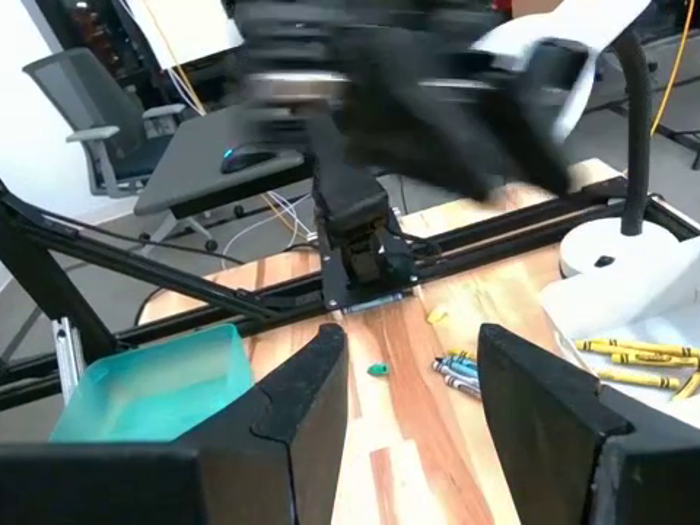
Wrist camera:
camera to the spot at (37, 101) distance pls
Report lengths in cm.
295.0 cm

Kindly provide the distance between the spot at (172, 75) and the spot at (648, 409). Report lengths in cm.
321.8 cm

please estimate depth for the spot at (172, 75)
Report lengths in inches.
112.8 in

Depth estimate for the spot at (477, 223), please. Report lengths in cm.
66.3 cm

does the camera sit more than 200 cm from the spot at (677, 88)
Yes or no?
yes

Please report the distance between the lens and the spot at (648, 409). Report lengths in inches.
2.5 in

